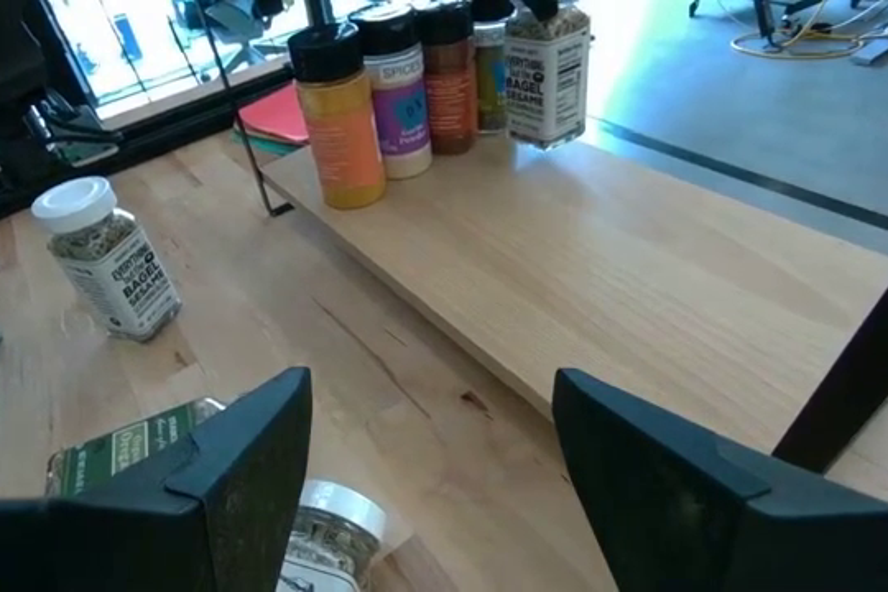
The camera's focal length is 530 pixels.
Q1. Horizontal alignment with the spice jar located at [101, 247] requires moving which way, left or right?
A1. left

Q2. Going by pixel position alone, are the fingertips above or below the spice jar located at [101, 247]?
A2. below

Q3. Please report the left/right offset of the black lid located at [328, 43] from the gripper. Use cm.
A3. 4.5 centimetres to the left

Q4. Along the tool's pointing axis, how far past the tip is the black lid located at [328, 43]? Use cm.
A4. 24.2 centimetres

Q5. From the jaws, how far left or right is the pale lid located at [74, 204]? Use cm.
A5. 19.2 centimetres to the left

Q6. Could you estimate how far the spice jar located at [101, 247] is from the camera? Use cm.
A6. 32.1 centimetres

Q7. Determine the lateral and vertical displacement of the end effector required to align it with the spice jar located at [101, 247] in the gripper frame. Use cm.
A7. 18.4 centimetres to the left; 2.7 centimetres down

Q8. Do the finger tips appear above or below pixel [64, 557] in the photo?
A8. above

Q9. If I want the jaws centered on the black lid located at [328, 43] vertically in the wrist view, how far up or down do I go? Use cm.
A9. 8.6 centimetres up

